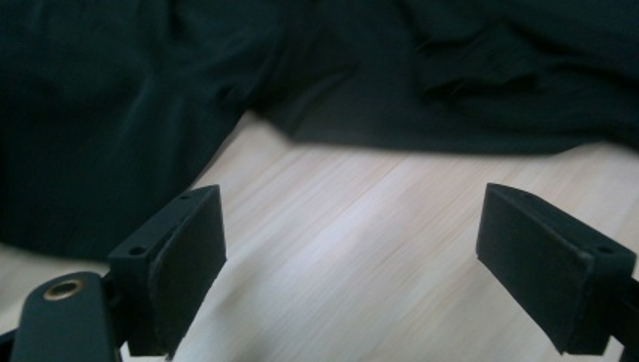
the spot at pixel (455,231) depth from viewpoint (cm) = 13.6
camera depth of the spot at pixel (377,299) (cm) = 12.0
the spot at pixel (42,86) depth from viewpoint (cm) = 15.3
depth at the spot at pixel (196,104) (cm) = 15.4
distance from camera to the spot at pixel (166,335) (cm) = 6.7
